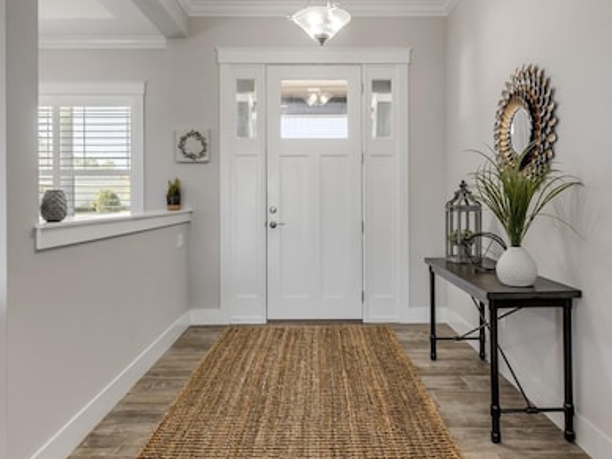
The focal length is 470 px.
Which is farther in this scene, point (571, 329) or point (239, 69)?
point (239, 69)

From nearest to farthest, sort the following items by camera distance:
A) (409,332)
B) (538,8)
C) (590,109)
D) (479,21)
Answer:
(590,109) < (538,8) < (479,21) < (409,332)

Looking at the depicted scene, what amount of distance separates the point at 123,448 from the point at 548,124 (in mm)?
2554

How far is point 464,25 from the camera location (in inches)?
142

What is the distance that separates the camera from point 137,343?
304 cm

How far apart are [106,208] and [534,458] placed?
158 inches

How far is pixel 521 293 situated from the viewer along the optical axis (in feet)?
6.81

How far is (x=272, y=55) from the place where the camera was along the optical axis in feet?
13.5

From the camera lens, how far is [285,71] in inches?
164

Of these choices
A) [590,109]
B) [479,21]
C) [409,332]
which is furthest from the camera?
[409,332]

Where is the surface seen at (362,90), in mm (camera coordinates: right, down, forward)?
(517, -1276, 4166)

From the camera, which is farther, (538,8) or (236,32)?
(236,32)

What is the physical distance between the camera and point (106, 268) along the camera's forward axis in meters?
2.54

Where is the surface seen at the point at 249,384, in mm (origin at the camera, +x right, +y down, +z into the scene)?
(-339, 923, 2877)

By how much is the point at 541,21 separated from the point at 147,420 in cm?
291

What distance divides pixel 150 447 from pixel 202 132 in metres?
2.76

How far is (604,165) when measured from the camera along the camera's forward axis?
1896 millimetres

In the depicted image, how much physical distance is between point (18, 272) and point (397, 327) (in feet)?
10.2

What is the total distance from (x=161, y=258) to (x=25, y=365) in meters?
1.69

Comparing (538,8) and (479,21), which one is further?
(479,21)

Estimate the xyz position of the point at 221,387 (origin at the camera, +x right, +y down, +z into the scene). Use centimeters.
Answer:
(-50, 93, 283)

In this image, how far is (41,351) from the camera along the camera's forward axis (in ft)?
6.37

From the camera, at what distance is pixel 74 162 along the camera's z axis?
4568 millimetres
